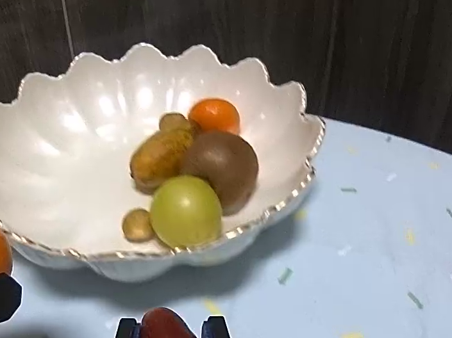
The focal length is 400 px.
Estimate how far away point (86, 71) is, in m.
0.38
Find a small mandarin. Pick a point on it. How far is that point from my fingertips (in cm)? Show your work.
Where the fingertips would meet: pixel (172, 335), depth ≈ 12.9 cm
Small mandarin: pixel (214, 114), depth ≈ 32.9 cm
Forward = object depth - fingertip depth = 32.9 - 12.9 = 20.0 cm
Right of the fingertips ≈ 3.8 cm
Down from the fingertips ≈ -13.3 cm
Distance = sqrt(forward^2 + right^2 + down^2) = sqrt(20.0^2 + 3.8^2 + (-13.3)^2) = 24.3 cm
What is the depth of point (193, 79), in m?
0.38
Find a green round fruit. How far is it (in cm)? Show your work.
Pixel: (184, 212)
Edge pixels: (151, 223), (219, 201)
Size in the image = sqrt((219 - 151)^2 + (223 - 201)^2) = 71 px
Physical size ≈ 4.6 cm
Depth = focal length * physical size / size in the image = 400 * 4.6 / 71 = 25.9 cm
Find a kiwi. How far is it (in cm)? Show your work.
Pixel: (223, 163)
Edge pixels: (194, 139), (252, 195)
Size in the image = sqrt((252 - 194)^2 + (195 - 139)^2) = 81 px
Physical size ≈ 5.8 cm
Depth = focal length * physical size / size in the image = 400 * 5.8 / 81 = 28.6 cm
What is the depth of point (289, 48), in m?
0.59
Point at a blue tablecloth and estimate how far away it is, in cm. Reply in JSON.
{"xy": [388, 285], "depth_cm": 24.8}
